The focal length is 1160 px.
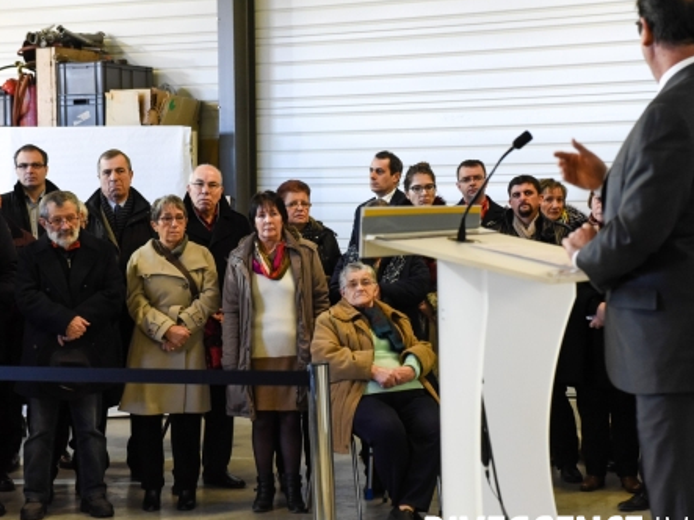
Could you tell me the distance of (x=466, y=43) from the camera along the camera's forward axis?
808 cm

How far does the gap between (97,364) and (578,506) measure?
85.7 inches

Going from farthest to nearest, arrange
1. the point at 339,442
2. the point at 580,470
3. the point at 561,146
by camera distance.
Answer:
the point at 561,146 > the point at 580,470 > the point at 339,442

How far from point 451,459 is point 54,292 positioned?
270cm

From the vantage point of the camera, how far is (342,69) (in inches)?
335

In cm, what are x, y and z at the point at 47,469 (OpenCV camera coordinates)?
(-131, 91, 511)

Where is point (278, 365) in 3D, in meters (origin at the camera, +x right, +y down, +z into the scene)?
(-0.30, 0.46, 5.09)

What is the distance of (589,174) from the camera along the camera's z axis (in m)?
2.51

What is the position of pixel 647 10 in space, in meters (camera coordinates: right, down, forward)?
(0.63, -0.53, 2.44)

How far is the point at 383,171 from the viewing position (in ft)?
20.2

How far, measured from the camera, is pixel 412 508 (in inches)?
187

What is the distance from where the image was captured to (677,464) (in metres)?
2.43

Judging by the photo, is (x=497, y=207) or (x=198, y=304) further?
(x=497, y=207)

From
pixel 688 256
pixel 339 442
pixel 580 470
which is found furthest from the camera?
pixel 580 470

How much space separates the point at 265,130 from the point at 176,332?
396 cm

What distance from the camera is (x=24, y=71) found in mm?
9225

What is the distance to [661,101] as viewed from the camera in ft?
7.88

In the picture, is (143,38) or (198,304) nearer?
(198,304)

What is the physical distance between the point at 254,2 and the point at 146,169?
70.9 inches

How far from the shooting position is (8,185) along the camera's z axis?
319 inches

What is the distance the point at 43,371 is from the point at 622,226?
81.3 inches

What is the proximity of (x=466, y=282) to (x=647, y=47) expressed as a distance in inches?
25.8
